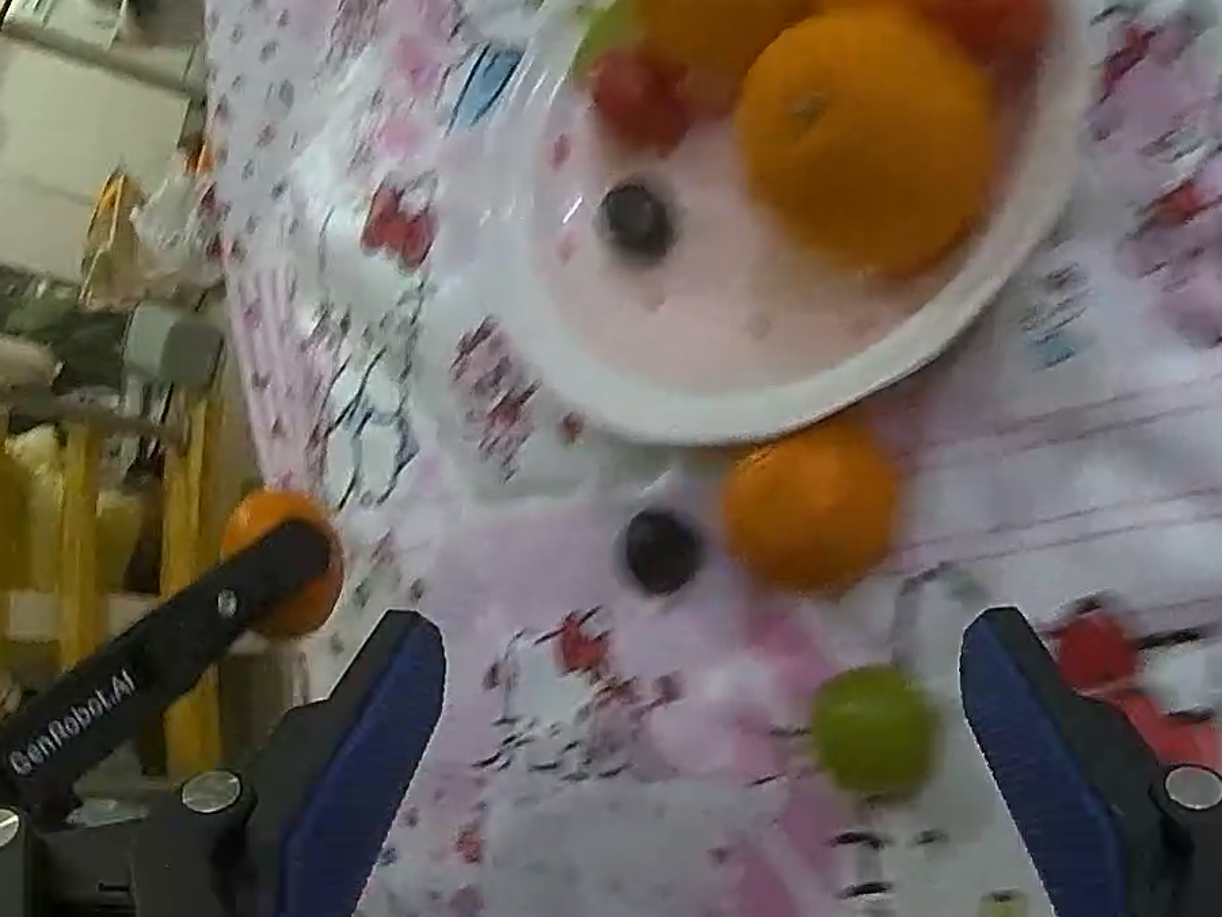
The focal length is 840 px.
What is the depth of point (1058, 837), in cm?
7.7
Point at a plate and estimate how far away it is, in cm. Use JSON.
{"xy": [680, 385], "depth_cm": 23.1}
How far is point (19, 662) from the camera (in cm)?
126.5
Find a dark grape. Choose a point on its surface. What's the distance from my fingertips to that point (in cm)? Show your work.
Where the fingertips would meet: pixel (708, 634), depth ≈ 12.9 cm
Dark grape: pixel (635, 216), depth ≈ 25.0 cm
Ahead = object depth − fingertip depth = 25.0 − 12.9 = 12.1 cm
Right of the fingertips ≈ -2.1 cm
Down from the fingertips ≈ -9.4 cm
Distance = √(ahead² + right² + down²) = √(12.1² + (-2.1)² + (-9.4)²) = 15.5 cm
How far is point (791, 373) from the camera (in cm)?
21.5
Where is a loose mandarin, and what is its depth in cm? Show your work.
Location: (811, 503)
Edge pixels: (727, 547), (901, 482)
Apparent size = √((901 − 727)² + (547 − 482)²) = 186 px
True size ≈ 4.4 cm
Depth = focal length × true size / apparent size = 840 × 4.4 / 186 = 19.9 cm
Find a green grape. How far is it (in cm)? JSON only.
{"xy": [874, 727], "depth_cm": 17.4}
